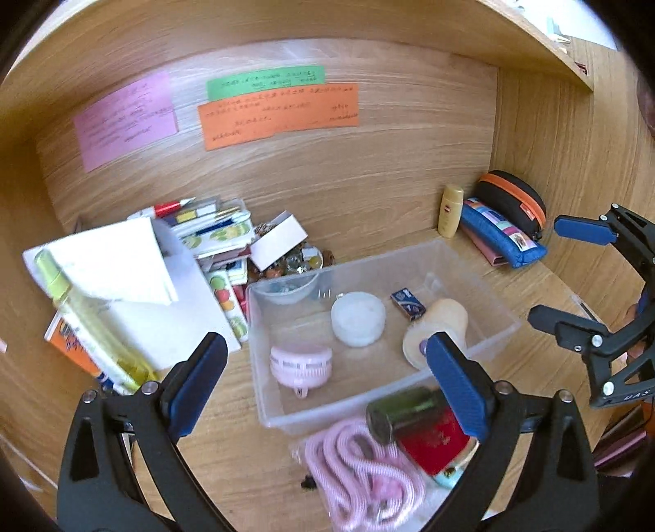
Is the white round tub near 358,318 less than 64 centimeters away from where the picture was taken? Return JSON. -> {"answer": true}
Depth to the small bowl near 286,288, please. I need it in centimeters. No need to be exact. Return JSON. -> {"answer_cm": 29}
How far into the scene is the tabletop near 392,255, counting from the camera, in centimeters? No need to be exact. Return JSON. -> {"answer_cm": 30}
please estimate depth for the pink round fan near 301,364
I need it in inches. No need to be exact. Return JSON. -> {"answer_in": 8}
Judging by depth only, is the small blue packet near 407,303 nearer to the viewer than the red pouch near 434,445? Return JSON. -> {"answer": false}
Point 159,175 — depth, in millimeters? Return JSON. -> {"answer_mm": 255}
